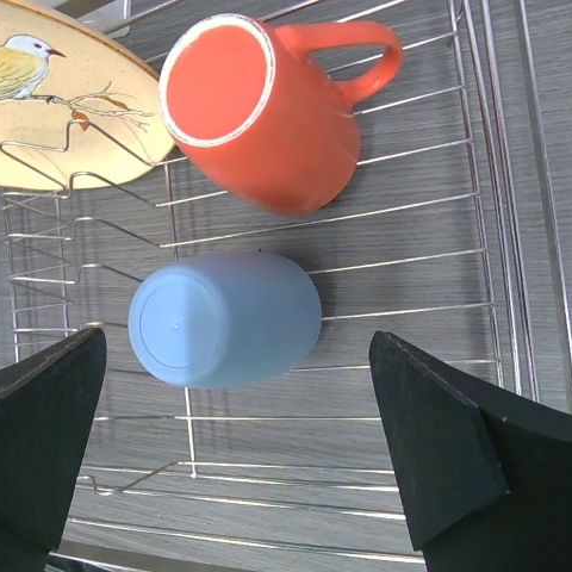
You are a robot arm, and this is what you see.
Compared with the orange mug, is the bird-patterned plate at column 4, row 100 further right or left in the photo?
left
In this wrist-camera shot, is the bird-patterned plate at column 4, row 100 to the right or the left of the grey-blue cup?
left
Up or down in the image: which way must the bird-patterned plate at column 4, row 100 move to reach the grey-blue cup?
down
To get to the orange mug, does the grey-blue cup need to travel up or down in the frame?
up
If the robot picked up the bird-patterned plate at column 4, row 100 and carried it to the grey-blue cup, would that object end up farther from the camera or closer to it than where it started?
closer
